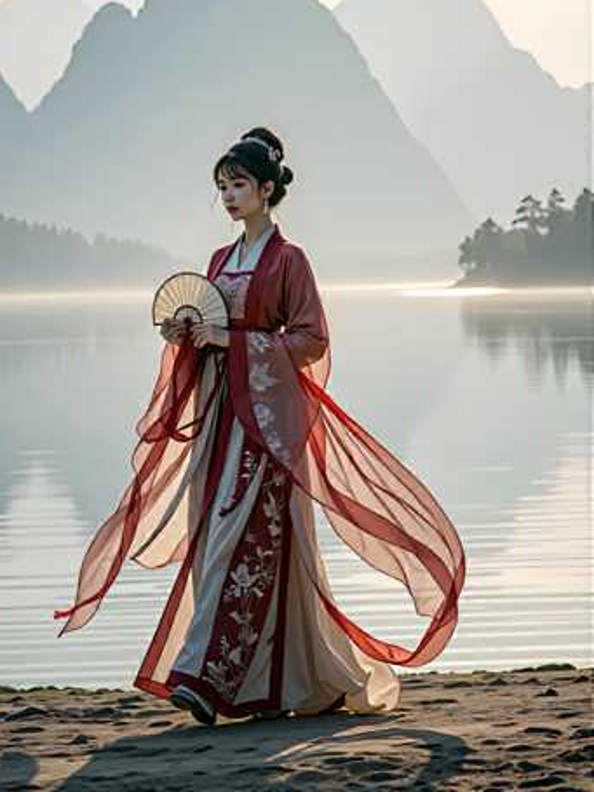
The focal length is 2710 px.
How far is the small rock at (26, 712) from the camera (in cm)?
597.7
